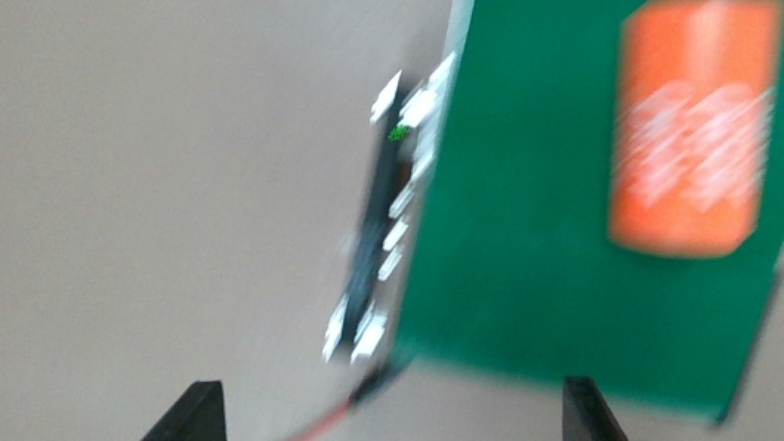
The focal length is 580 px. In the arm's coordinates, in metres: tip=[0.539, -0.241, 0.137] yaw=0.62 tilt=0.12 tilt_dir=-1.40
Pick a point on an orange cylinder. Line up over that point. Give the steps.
Orange cylinder: at (700, 51)
Where the gripper would land: (418, 287)
Gap right in the image: about 0.104 m
Gap up in the image: about 0.095 m
Image right, in the arm's axes = (cos(yaw), sin(yaw)) = (cos(0.62), sin(0.62)) = (0.814, 0.581)
Image up, in the arm's axes = (-sin(yaw), cos(yaw)) = (-0.581, 0.814)
Move = gap right * image right + gap up * image up = 0.104 * (0.814, 0.581) + 0.095 * (-0.581, 0.814) = (0.029, 0.138) m
Target = tip + move = (0.539, -0.241) + (0.029, 0.138) = (0.568, -0.103) m
Length of the move = sqrt(0.029^2 + 0.138^2) = 0.141 m
Lined up before the move (within 0.02 m)? 0.141 >= 0.02, so no
